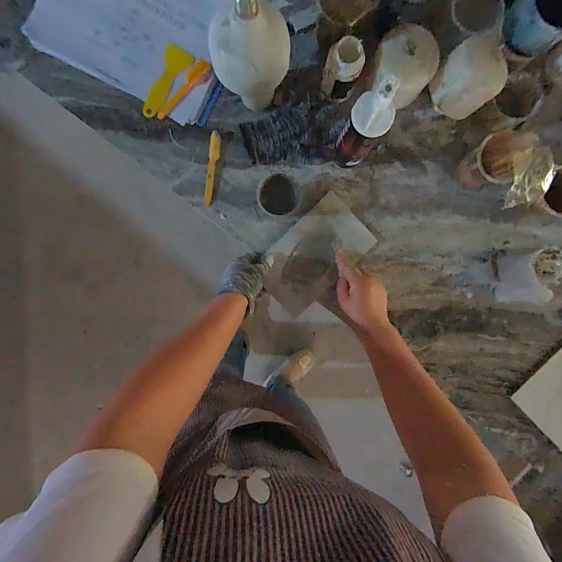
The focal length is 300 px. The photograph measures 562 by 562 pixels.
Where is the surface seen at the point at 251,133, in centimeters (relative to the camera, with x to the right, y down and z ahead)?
(-5.1, -25.4, 51.3)

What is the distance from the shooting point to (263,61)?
39.4 centimetres

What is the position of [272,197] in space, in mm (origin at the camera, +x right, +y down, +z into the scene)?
(-14, -134, 479)

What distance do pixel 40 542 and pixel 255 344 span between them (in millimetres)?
1059

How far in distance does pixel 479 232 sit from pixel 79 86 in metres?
0.74

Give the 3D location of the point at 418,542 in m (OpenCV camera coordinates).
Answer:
(0.118, 0.224, 0.257)

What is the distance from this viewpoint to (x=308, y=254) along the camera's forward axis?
0.53 metres

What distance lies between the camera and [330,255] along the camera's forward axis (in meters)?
0.53

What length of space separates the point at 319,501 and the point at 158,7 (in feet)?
2.40

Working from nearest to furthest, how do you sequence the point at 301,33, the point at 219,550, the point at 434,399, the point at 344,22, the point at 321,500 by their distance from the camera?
the point at 219,550
the point at 321,500
the point at 434,399
the point at 344,22
the point at 301,33

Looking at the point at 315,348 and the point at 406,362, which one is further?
the point at 315,348

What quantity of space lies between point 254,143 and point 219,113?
7.7cm

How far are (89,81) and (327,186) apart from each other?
442 mm

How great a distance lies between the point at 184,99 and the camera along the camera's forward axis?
509 mm

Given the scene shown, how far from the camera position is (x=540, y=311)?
0.54 metres

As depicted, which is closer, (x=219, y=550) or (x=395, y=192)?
(x=219, y=550)

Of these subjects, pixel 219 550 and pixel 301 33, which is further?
pixel 301 33

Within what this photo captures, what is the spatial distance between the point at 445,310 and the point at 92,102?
71.9 centimetres

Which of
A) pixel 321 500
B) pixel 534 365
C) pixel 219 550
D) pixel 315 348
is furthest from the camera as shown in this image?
pixel 315 348

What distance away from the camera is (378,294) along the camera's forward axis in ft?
1.60

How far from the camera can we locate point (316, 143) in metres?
0.52

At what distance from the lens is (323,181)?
0.53 m

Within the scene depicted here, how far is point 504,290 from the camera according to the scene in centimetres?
54.4
